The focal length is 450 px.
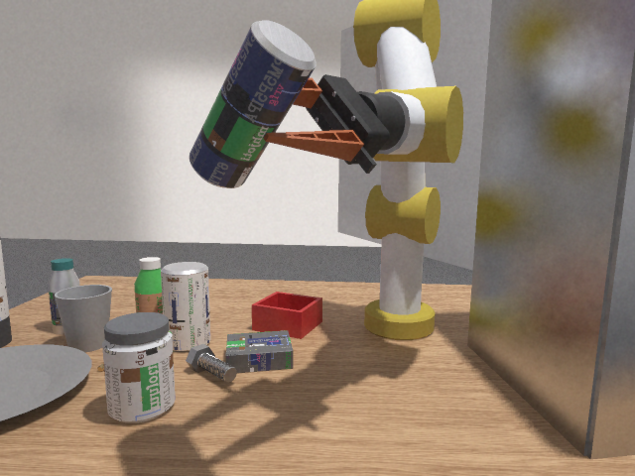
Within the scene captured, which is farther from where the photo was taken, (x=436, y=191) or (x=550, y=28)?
(x=436, y=191)

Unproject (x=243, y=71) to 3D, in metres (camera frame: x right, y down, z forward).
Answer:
(-0.052, -0.119, 0.329)

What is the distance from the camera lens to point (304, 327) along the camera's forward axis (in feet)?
2.378

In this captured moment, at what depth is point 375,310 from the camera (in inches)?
29.35

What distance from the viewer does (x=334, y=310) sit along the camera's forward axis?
33.47 inches

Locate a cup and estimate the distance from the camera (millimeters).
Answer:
(84, 314), 659 millimeters

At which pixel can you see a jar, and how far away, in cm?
(138, 367), 48.2 cm

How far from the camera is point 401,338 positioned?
0.708m

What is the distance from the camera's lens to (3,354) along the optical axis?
25.09 inches

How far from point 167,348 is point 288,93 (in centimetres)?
31.6

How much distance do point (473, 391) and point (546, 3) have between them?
459 mm

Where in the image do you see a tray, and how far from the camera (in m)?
[285,316], 0.724 m

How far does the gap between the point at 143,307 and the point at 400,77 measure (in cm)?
50.3

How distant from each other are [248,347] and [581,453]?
408mm

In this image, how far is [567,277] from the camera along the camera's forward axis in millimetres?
452

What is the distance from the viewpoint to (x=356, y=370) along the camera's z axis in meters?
0.613

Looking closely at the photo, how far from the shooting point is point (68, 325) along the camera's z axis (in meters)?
0.662

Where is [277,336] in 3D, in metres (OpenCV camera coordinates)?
(-0.057, 0.143, 0.661)
